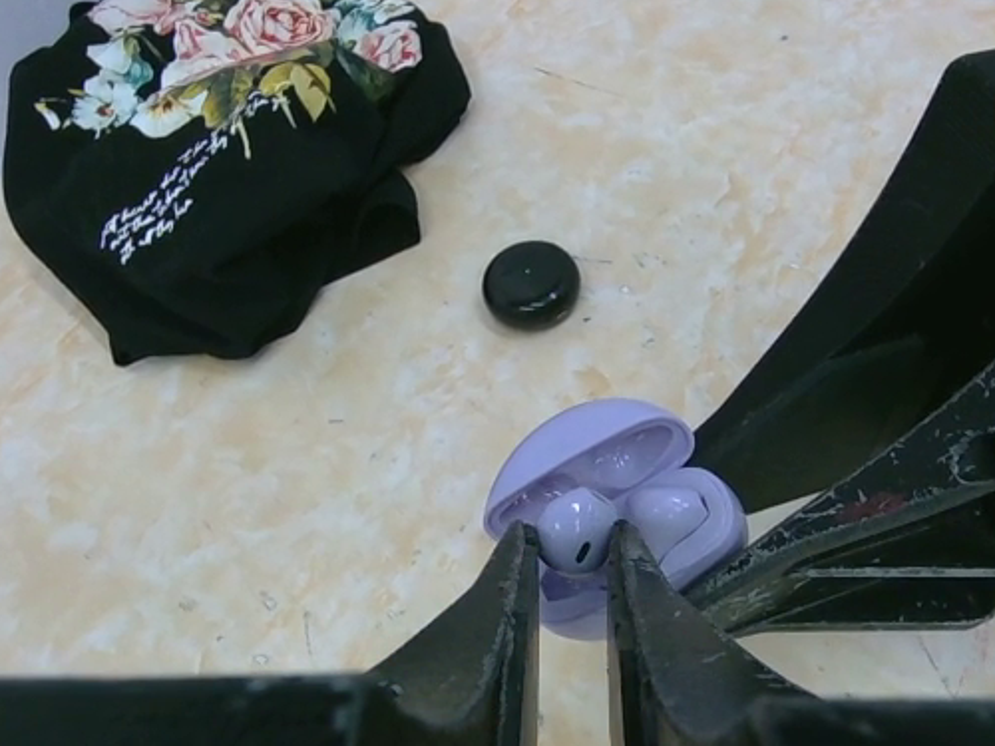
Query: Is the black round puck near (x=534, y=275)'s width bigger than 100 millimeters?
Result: No.
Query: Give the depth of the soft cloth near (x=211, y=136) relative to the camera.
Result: Maybe 377 millimeters.
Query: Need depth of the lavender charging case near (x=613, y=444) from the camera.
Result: Around 156 millimeters.
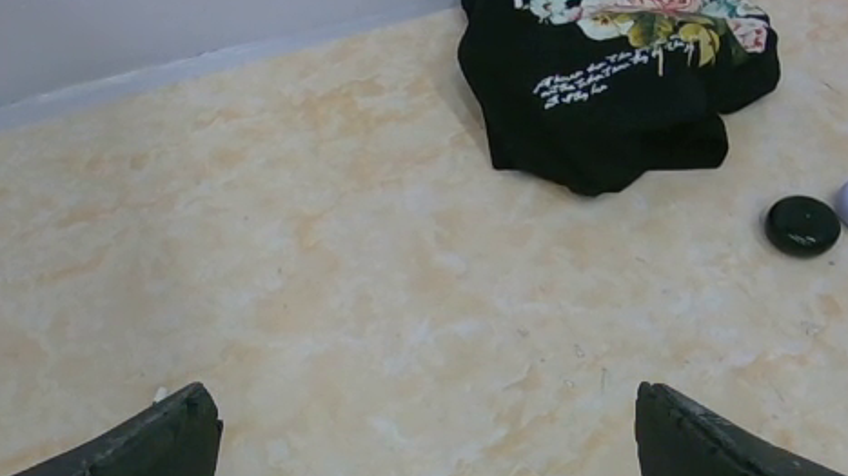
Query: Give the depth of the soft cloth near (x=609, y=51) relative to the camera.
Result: Maybe 521 millimeters.
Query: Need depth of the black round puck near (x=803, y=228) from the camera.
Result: Around 487 millimeters.
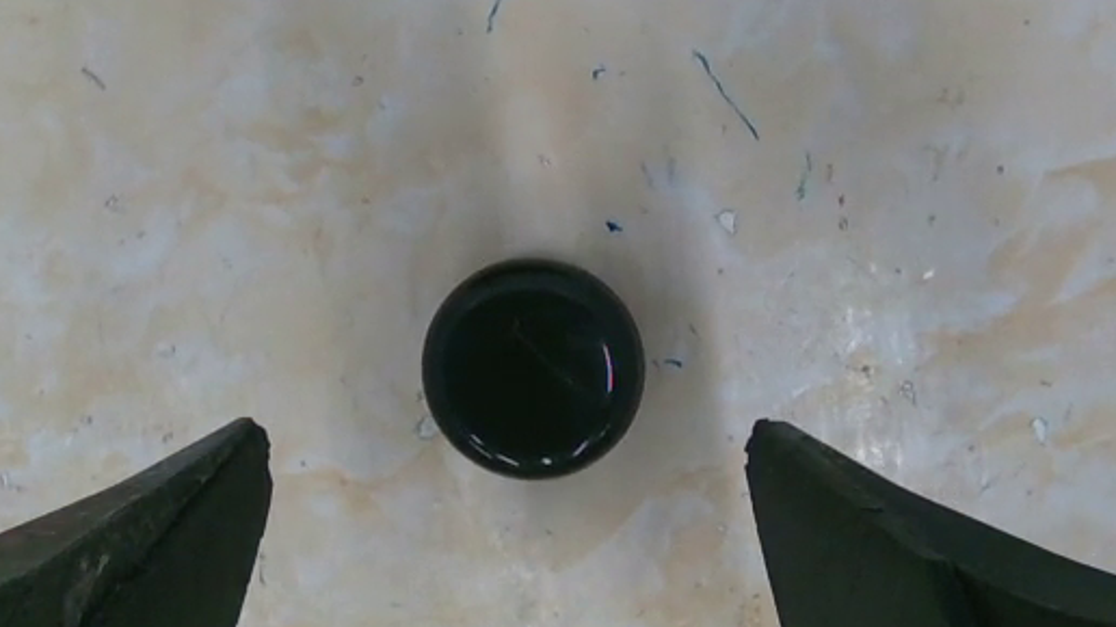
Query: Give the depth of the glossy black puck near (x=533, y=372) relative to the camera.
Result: Maybe 181 millimeters.
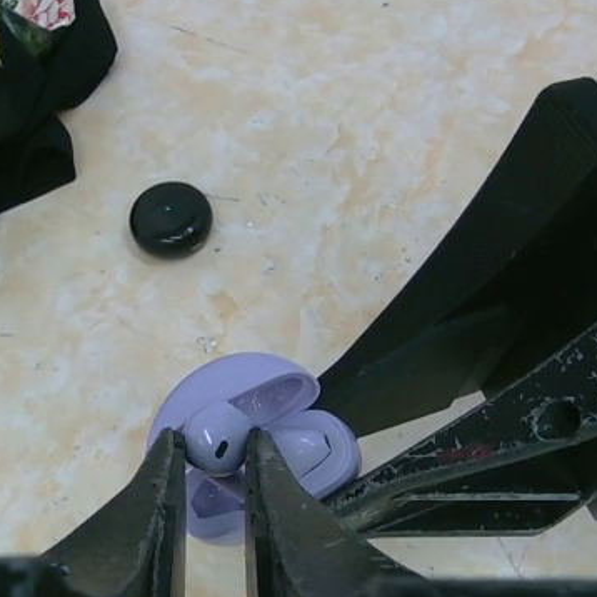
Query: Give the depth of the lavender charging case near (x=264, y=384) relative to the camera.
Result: Maybe 154 millimeters.
